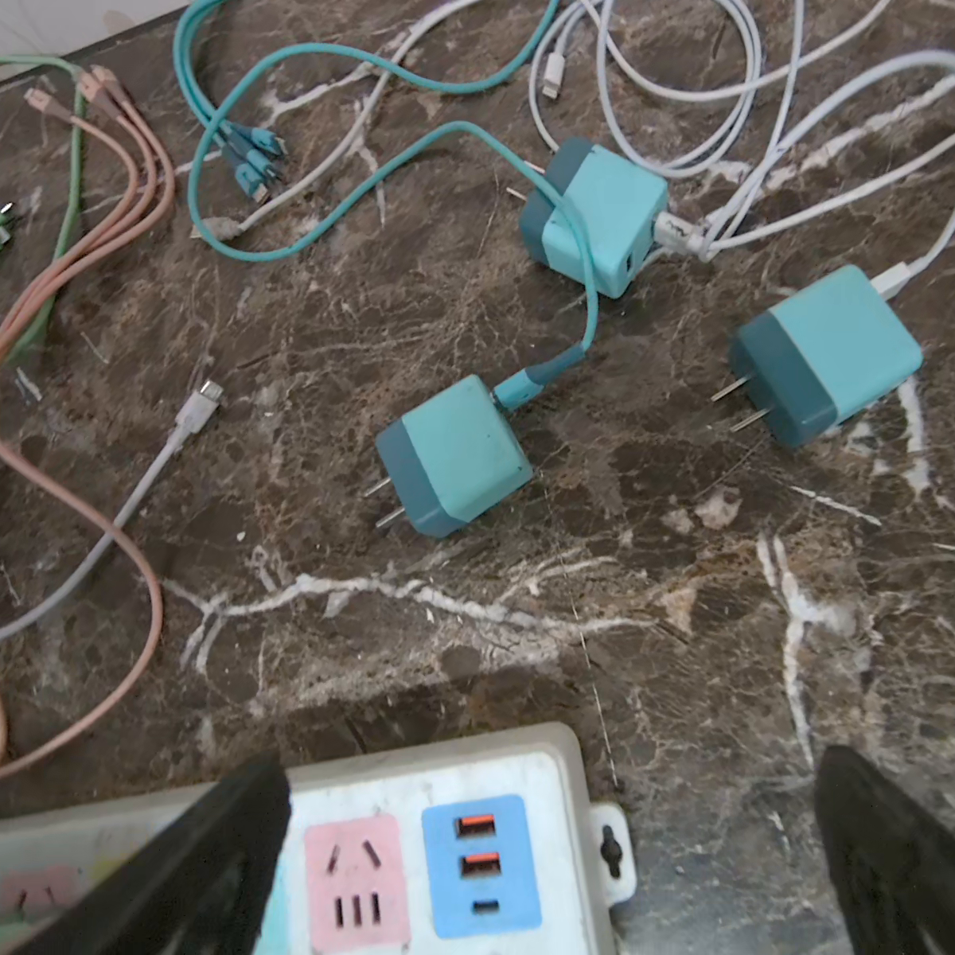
Query: If the gripper traveled in a straight line from the camera to each object, which trip would be longer, the long white power strip or the small white plug near (555, 57)?
Result: the small white plug
Query: Moving straight at a fixed speed, which of the small white plug near (555, 57) or the long white power strip would take the camera more seconds to touch?
Result: the small white plug
